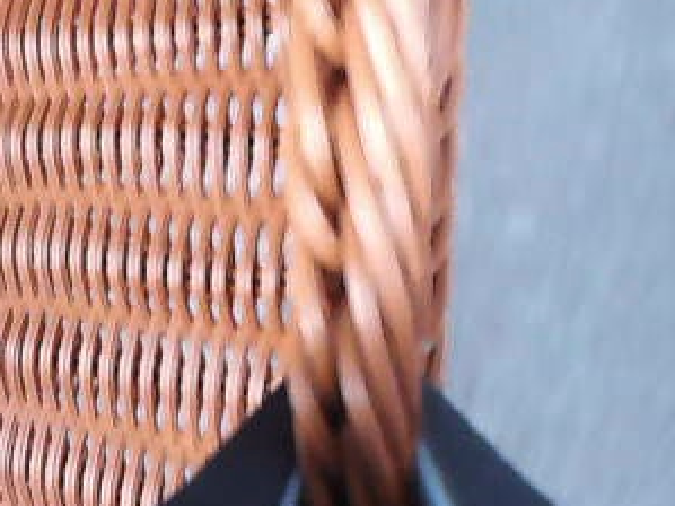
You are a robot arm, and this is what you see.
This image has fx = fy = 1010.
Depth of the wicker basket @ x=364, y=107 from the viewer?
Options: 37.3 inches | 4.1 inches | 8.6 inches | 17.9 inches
4.1 inches

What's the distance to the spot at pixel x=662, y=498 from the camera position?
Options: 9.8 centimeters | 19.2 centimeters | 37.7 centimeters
37.7 centimeters

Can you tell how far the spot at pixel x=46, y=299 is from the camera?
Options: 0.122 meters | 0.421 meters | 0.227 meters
0.227 meters

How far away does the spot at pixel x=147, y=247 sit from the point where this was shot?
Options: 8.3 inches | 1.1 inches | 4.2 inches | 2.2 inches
8.3 inches

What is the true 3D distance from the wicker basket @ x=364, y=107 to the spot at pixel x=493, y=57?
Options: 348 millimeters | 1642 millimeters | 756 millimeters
348 millimeters

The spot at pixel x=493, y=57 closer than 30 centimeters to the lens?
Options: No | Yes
No

